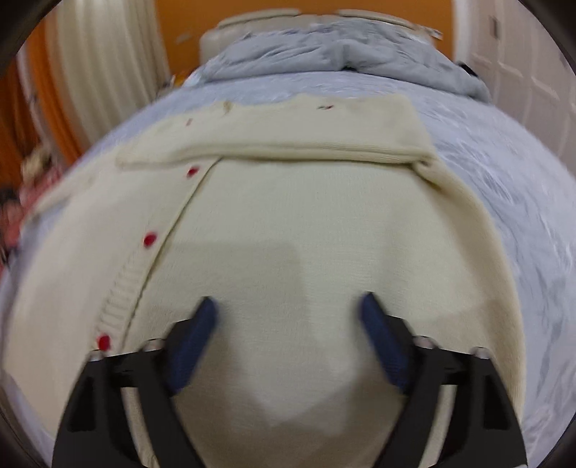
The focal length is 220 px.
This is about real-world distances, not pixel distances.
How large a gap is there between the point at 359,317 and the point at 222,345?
66mm

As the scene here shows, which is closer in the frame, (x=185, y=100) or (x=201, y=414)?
(x=201, y=414)

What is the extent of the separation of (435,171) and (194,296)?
0.682 feet

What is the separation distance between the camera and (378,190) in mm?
156

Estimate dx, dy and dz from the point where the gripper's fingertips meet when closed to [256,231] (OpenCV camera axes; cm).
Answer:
(-2.2, -4.3, 0.9)

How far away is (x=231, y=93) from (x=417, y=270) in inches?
24.34

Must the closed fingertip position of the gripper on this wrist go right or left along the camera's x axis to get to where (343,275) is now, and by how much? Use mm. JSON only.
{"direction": "right", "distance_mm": 27}

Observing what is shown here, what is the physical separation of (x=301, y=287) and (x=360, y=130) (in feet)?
0.621

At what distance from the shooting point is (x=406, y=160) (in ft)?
0.573

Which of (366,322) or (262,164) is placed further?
(262,164)

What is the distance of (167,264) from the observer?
125 millimetres

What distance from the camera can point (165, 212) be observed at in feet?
0.513

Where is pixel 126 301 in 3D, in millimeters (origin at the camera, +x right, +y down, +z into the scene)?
(-101, 37, 108)

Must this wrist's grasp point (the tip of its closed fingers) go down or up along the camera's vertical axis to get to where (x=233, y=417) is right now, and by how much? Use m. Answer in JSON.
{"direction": "down", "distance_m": 0.040}

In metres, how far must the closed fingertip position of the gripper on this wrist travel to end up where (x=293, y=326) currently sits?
0.030

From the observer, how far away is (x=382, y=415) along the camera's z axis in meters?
0.067

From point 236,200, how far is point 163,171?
0.121m

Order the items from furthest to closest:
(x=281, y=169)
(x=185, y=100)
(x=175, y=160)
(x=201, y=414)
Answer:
(x=185, y=100) → (x=175, y=160) → (x=281, y=169) → (x=201, y=414)

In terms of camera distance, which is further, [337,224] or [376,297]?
[337,224]

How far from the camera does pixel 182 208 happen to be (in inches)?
6.17

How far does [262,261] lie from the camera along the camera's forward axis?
12.3cm

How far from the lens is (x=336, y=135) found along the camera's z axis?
20.4 cm

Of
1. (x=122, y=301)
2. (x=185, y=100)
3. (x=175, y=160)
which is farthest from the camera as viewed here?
(x=185, y=100)

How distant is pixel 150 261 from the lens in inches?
4.98

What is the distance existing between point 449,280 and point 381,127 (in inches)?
7.68

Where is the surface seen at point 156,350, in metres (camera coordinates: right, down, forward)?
(-0.048, 0.039, 0.063)

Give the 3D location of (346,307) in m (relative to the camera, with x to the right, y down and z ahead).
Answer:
(0.028, 0.032, 0.102)
